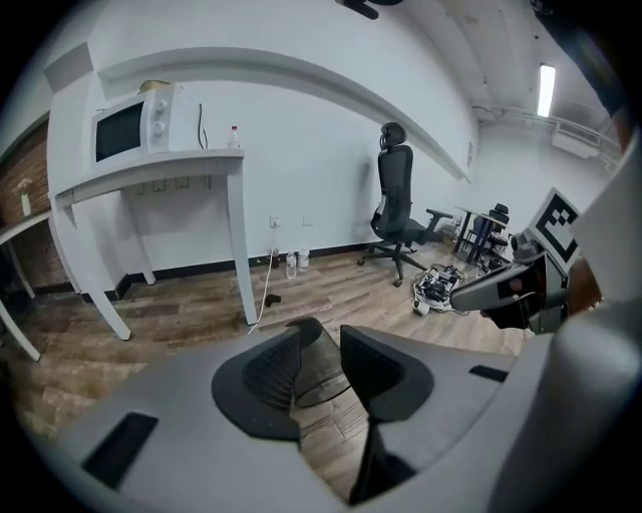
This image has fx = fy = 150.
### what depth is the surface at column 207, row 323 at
About 65.5cm.

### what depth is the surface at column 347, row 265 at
About 138.9cm.

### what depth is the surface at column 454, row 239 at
About 233.1cm.

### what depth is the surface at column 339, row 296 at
About 99.5cm.

